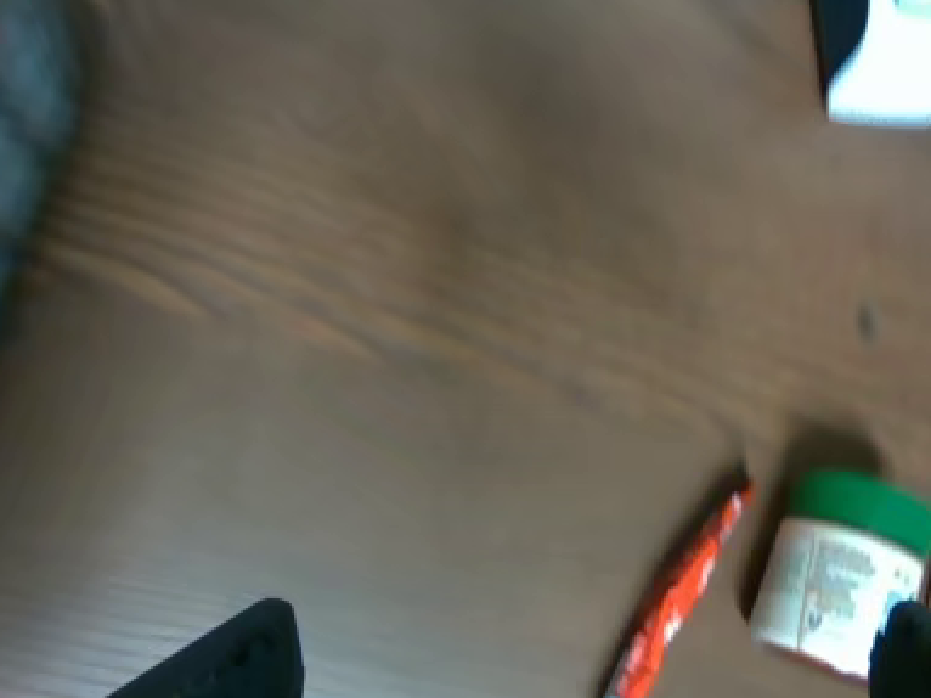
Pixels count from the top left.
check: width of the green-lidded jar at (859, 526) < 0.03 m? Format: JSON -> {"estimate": false}
